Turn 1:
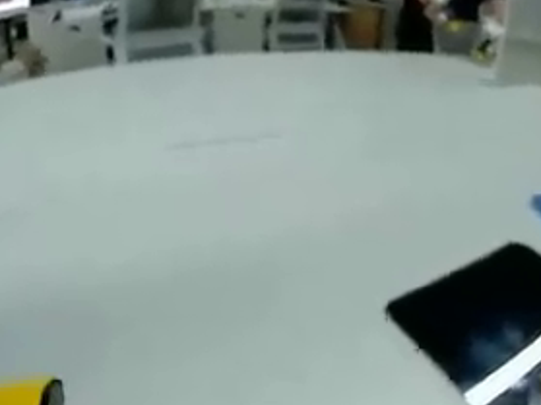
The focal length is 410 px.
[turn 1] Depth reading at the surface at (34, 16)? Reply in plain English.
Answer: About 2.400 meters.
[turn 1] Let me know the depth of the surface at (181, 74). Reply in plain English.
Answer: It's roughly 1.014 meters from the lens.
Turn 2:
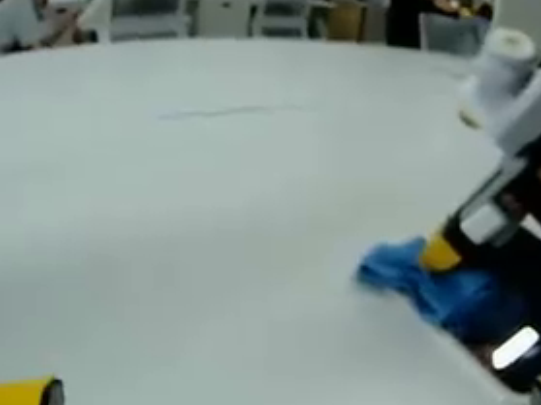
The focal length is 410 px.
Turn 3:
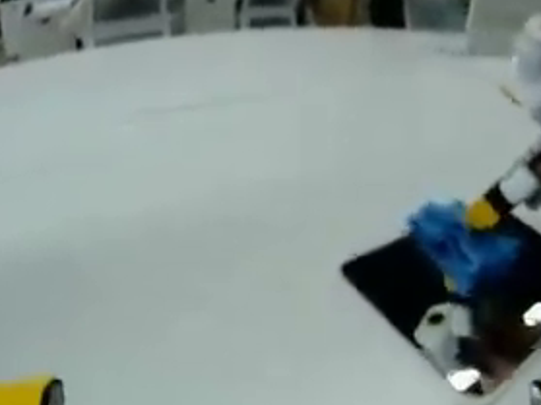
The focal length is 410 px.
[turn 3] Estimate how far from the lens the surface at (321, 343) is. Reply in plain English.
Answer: Roughly 0.277 meters from the viewpoint.
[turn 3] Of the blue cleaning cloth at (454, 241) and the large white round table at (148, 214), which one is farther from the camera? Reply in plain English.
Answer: The large white round table sits farther back.
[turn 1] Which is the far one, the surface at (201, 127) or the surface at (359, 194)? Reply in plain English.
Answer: It's the surface at (201, 127).
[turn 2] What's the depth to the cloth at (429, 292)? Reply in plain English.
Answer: Maybe 0.312 meters.
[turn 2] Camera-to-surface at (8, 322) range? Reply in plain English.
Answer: That's 0.260 meters.
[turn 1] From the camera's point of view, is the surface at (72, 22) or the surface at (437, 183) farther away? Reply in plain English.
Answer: Farther: the surface at (72, 22)
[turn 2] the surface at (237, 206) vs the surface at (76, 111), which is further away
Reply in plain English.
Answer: The surface at (76, 111) is deeper.
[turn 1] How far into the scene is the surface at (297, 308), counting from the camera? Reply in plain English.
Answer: Approximately 0.354 meters.
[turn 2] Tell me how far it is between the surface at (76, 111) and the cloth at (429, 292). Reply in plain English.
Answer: Best guess: 0.587 meters.
